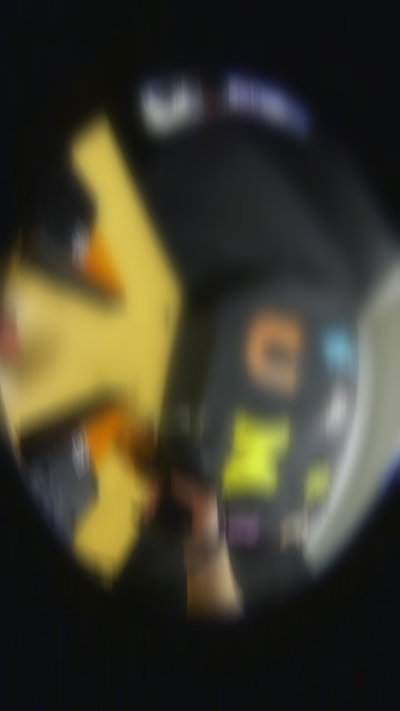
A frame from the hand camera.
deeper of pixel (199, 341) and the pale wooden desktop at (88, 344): pixel (199, 341)
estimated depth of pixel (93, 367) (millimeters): 243
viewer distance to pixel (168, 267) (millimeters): 473
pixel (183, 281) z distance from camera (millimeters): 706
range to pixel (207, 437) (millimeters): 644
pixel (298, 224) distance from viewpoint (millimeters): 394
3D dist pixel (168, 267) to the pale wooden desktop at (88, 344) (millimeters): 357
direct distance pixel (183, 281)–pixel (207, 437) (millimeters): 645
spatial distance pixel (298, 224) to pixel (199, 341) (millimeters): 638
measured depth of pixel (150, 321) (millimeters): 448
